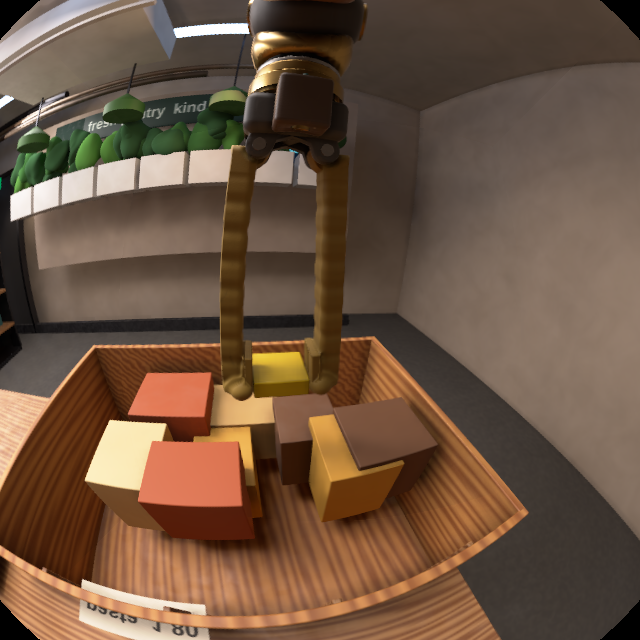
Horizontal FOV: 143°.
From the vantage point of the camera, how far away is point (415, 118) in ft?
8.628

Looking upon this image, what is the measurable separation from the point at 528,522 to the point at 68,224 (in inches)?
183.34

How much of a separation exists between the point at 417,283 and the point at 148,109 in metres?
3.829

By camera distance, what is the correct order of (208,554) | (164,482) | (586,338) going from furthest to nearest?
(586,338), (208,554), (164,482)

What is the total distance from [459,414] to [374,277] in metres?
2.210

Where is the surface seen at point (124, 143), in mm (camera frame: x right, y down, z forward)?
(-1618, -1461, 1317)

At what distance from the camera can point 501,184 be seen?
1741 millimetres

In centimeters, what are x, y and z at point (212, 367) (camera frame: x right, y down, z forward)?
(-21.3, 9.4, 47.2)

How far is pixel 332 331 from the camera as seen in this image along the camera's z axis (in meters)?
0.206

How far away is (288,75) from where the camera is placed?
0.315 feet

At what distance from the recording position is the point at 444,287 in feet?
8.977

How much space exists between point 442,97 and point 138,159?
11.015 feet

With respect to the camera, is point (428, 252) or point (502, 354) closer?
point (502, 354)

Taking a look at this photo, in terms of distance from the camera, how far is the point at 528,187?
1.464 m

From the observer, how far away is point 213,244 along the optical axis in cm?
233.7

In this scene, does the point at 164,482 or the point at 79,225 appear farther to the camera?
the point at 79,225

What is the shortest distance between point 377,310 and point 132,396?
3489 millimetres

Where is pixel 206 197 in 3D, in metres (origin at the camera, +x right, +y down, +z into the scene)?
(-1.103, -1.191, 2.130)

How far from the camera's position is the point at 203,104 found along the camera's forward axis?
5.515ft

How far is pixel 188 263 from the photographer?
108.47 inches

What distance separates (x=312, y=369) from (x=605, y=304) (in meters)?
2.093

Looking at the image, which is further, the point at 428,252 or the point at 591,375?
the point at 428,252

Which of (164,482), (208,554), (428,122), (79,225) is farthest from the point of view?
(428,122)
